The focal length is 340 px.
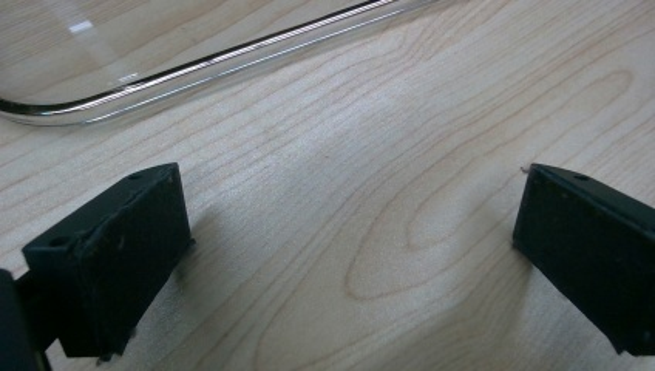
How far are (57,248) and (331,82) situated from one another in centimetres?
12.7

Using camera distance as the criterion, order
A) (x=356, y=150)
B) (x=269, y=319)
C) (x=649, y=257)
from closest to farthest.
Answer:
(x=649, y=257)
(x=269, y=319)
(x=356, y=150)

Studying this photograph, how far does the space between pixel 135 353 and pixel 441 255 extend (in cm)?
11.7

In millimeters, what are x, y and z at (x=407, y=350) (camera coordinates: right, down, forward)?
(29, 60, 120)

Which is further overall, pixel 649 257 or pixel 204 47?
pixel 204 47

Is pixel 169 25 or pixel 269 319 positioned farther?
pixel 169 25

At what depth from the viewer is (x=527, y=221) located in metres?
0.097

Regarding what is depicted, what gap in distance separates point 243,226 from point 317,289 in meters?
0.038

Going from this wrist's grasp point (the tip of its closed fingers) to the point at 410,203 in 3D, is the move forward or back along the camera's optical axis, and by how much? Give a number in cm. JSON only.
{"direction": "forward", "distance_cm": 2.6}

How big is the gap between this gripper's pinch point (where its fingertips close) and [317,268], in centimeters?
3.3

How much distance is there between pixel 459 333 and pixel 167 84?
15.4 centimetres

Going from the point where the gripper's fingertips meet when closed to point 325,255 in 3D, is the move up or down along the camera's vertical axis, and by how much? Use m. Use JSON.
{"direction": "down", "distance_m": 0.021}

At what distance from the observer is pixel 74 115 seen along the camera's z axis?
0.135 m

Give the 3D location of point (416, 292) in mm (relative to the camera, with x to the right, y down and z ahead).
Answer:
(34, 41, 127)

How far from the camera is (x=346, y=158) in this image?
5.69 inches

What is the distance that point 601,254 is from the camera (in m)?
0.073

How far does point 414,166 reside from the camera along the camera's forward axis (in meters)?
0.145

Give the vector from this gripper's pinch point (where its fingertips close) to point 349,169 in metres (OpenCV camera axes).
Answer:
(0.000, -0.013, 0.030)

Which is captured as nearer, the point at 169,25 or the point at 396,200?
the point at 396,200

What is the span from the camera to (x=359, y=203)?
138 mm

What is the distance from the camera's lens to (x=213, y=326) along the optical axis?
0.391 ft

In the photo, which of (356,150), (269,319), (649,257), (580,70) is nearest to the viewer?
(649,257)

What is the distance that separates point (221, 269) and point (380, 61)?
12.0 cm

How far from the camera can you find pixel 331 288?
12.6cm

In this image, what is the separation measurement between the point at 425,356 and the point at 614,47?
18.6 centimetres

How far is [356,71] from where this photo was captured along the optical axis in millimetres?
161

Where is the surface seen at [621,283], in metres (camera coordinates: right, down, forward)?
(0.061, 0.021, 0.069)
